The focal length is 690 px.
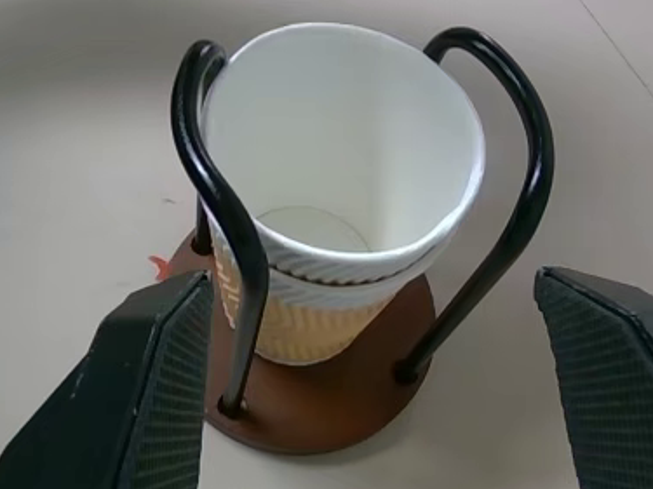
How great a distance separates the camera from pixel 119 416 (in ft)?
0.213

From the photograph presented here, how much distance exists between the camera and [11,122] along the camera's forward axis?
0.909 feet

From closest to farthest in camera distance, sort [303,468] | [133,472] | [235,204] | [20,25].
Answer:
[133,472], [235,204], [303,468], [20,25]

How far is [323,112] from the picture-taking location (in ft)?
0.702

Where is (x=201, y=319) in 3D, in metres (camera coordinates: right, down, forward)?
(-0.017, 0.010, 0.092)

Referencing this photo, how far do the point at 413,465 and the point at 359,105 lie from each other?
0.417 ft

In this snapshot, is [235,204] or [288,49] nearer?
[235,204]

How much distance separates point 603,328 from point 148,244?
209 millimetres

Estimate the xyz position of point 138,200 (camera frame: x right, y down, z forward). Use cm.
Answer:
(-7.6, -1.7, 27.4)

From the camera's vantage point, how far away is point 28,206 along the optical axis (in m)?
0.262

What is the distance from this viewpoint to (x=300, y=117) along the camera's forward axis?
21.4 cm

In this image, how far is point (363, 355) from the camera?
0.256m

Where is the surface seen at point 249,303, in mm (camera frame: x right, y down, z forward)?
(-18, 14, 162)

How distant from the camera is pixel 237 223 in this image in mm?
145

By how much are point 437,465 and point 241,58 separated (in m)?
0.157

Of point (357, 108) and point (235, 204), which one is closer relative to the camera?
point (235, 204)

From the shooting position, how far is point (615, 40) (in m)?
0.380

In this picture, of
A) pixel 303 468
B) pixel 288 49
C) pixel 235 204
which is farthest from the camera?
pixel 303 468

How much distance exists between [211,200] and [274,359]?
0.106 m

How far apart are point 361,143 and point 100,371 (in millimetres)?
162

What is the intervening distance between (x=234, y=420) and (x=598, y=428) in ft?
0.554

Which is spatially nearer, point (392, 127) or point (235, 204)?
point (235, 204)

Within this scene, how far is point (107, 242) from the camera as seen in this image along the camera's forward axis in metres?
0.263
